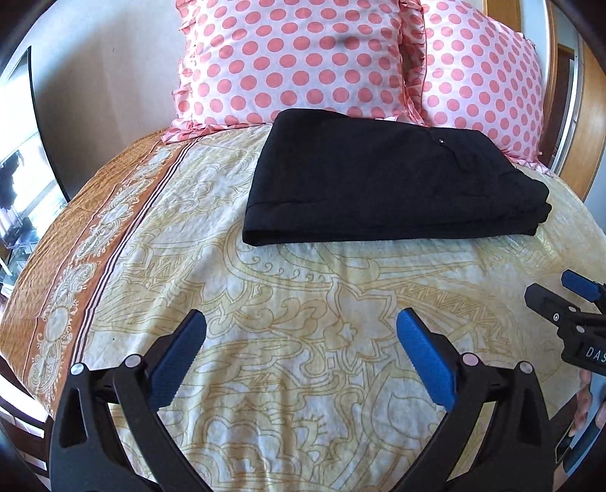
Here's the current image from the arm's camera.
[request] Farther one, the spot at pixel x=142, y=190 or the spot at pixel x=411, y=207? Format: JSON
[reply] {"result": "spot at pixel x=142, y=190"}
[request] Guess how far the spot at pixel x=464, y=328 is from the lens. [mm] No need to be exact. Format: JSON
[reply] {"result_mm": 113}
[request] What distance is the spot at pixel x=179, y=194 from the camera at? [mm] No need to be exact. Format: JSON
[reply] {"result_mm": 223}
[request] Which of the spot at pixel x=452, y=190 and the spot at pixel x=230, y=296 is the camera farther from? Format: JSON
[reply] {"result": "spot at pixel x=452, y=190"}
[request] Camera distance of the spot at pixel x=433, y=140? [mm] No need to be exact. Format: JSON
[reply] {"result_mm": 239}
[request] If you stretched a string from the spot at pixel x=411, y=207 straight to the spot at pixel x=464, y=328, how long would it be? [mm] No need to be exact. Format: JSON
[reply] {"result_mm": 91}
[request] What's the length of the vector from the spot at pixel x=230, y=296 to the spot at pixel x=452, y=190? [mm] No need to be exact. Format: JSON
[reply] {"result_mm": 208}
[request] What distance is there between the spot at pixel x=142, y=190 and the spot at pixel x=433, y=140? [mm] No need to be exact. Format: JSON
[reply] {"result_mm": 377}
